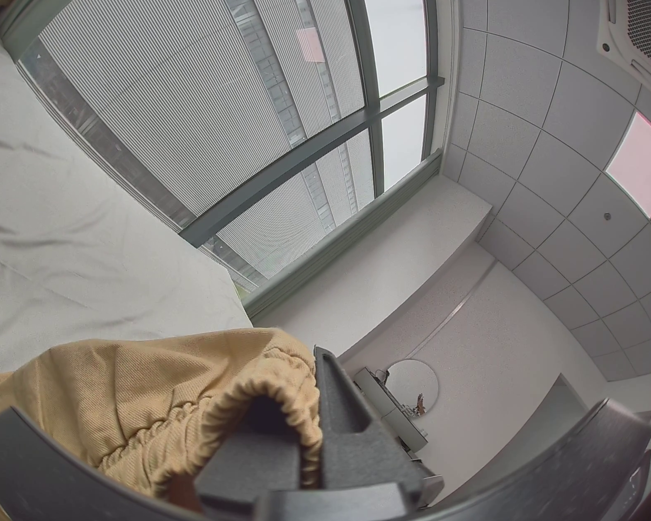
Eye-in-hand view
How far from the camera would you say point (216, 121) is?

917mm

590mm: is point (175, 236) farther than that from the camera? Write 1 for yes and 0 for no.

1

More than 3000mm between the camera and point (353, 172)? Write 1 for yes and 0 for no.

0

